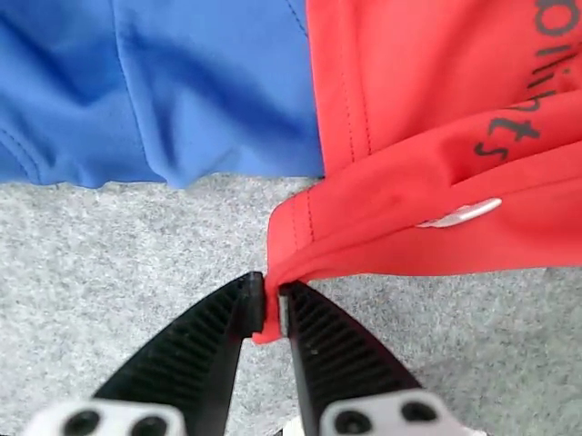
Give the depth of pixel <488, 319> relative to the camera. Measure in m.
0.184 metres, roughly.

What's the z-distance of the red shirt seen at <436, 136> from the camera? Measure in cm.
Its depth is about 13.4 centimetres.

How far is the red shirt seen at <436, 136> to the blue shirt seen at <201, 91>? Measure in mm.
roughly 79 millimetres

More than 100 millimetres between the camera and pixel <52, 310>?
yep

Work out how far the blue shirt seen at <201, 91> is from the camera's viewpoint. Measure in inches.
About 5.5 inches.

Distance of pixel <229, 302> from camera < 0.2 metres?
yep

